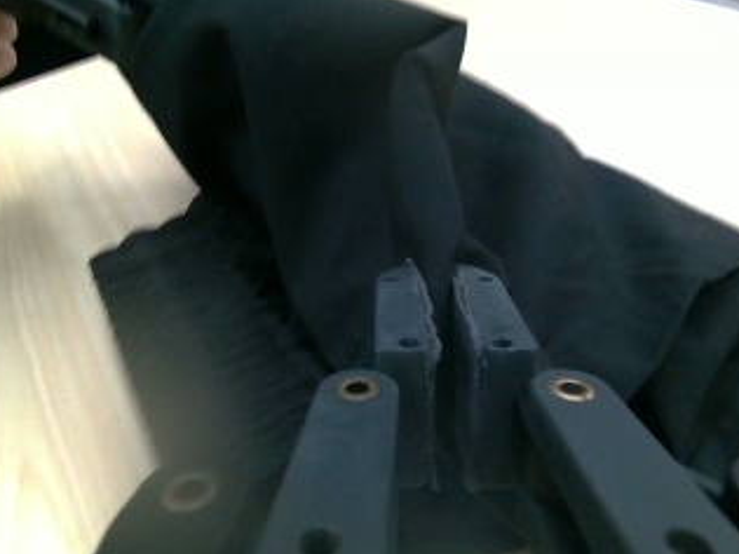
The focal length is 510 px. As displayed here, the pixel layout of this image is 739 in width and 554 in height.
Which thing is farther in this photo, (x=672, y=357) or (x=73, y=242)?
(x=73, y=242)

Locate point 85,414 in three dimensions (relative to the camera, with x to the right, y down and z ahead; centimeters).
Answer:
(-11.9, 5.8, 21.7)

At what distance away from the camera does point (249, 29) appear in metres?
0.157

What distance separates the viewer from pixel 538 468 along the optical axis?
67 mm

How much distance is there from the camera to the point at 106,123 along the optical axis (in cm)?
38.7

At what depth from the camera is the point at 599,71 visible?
13.63 inches

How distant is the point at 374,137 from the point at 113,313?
0.531 ft

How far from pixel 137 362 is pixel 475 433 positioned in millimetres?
190

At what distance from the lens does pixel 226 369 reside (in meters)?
0.209

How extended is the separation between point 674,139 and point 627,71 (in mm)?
83

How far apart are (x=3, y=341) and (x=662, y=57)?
1.430 feet

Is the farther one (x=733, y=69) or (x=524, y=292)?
(x=733, y=69)

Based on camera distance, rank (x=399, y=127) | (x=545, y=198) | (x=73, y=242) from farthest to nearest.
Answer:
(x=73, y=242) → (x=545, y=198) → (x=399, y=127)

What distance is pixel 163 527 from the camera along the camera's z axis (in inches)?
1.98

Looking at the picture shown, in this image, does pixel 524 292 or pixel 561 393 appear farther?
pixel 524 292

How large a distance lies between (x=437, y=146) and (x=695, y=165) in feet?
0.667

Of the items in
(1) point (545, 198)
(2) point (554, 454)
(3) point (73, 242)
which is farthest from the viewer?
(3) point (73, 242)

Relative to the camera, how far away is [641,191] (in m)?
0.218

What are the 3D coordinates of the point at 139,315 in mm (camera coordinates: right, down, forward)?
(-107, 18, 242)

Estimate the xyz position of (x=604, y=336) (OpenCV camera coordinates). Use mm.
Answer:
(83, 21, 176)

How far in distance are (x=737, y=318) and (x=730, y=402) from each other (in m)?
0.031

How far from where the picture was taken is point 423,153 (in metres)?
0.141

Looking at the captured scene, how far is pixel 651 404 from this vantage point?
0.170 meters
